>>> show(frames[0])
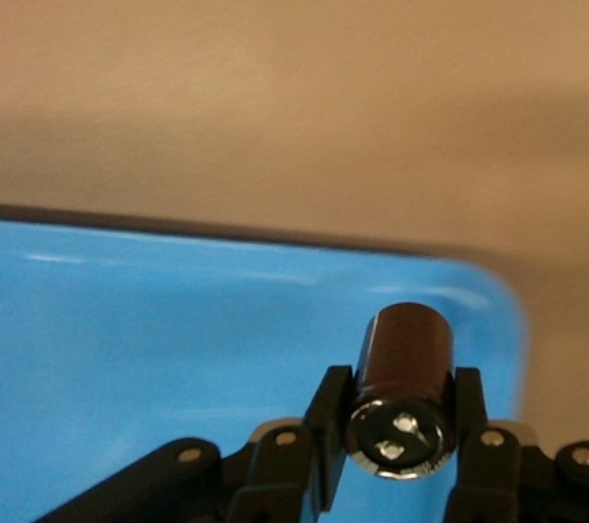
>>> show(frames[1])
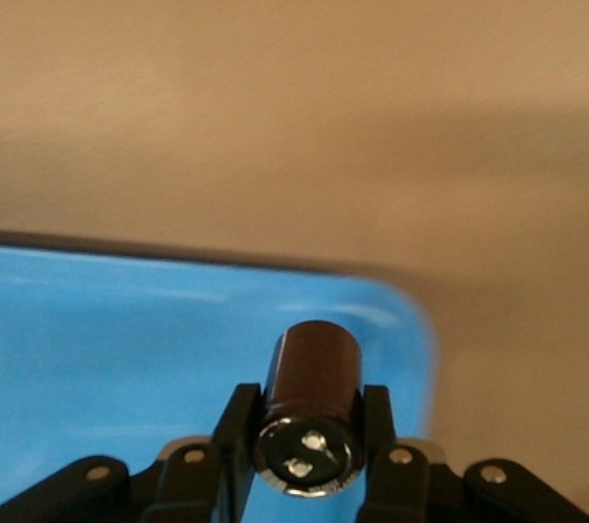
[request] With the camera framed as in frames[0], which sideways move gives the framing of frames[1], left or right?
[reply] right
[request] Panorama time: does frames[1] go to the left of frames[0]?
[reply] no
